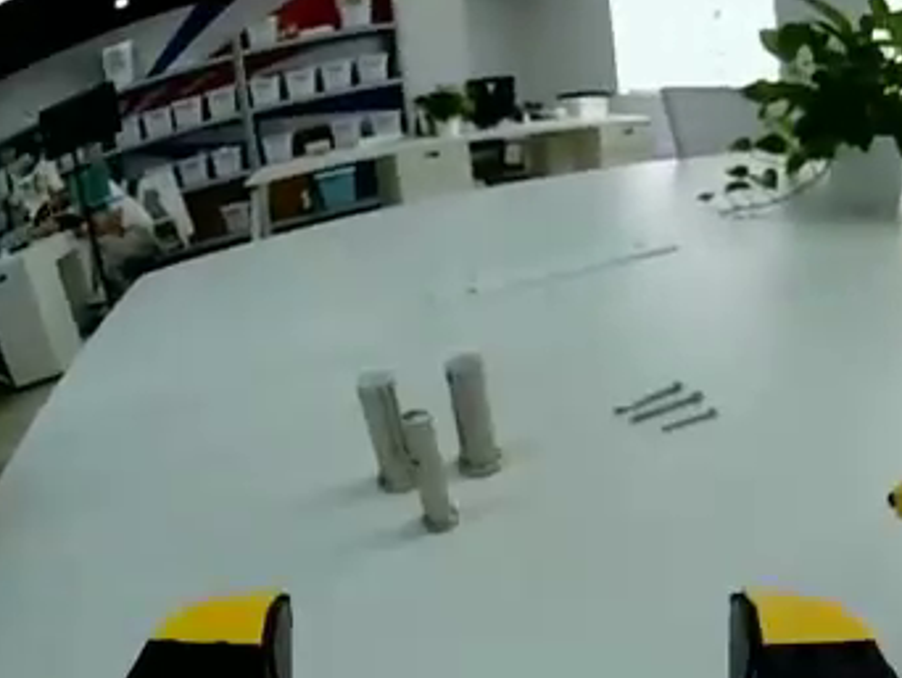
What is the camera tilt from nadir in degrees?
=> 66
